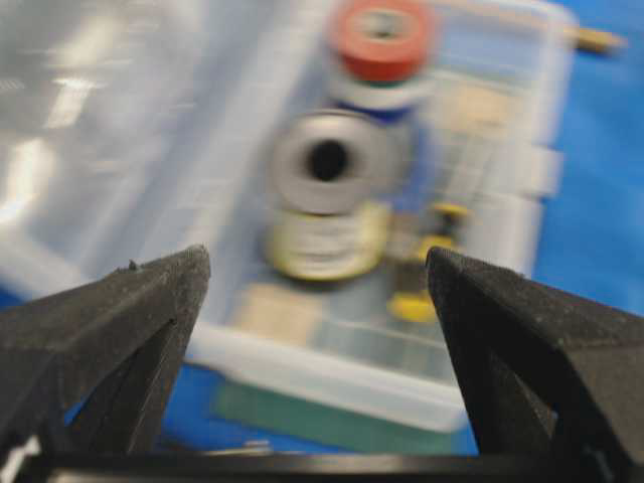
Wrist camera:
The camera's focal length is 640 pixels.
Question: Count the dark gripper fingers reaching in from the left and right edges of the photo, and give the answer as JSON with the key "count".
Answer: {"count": 2}

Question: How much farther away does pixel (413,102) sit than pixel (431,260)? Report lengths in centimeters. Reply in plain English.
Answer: Approximately 31.6 centimeters.

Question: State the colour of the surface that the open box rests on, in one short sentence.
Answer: The surface is blue.

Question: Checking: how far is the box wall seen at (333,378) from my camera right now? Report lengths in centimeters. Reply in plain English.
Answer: Depth: 34.3 centimeters.

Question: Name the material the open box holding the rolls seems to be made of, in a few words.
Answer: Clear or translucent plastic

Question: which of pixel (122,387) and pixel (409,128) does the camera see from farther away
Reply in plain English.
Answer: I'd go with pixel (409,128).

